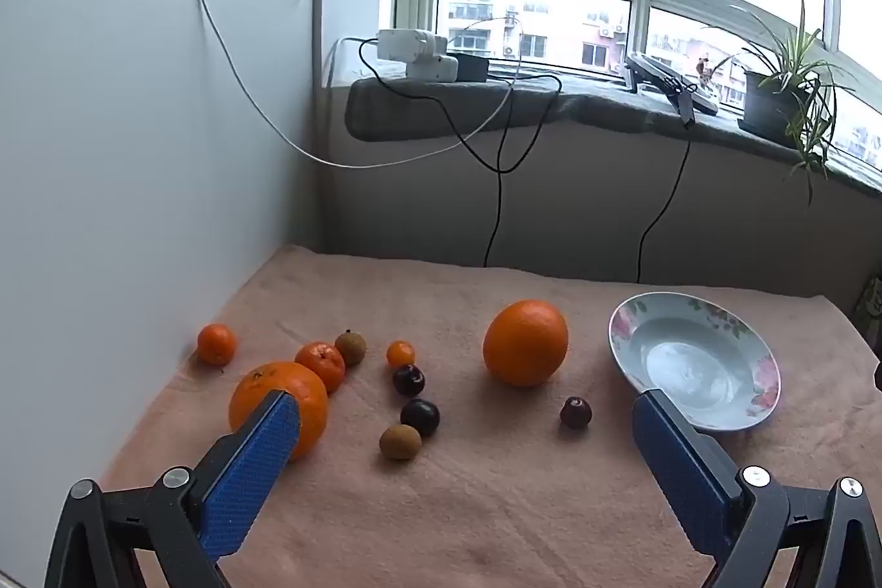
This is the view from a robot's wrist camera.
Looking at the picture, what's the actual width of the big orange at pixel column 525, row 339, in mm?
Best guess: 64 mm.
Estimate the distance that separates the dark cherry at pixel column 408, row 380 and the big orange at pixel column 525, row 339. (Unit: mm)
About 94 mm apart.
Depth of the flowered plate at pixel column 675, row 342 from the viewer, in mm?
350 mm or so.
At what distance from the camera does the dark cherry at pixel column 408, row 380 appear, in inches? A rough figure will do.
The depth is 11 in.
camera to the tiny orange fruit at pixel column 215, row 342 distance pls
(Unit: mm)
Estimated at 291 mm.
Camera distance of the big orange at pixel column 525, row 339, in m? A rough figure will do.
It's 0.28 m away.
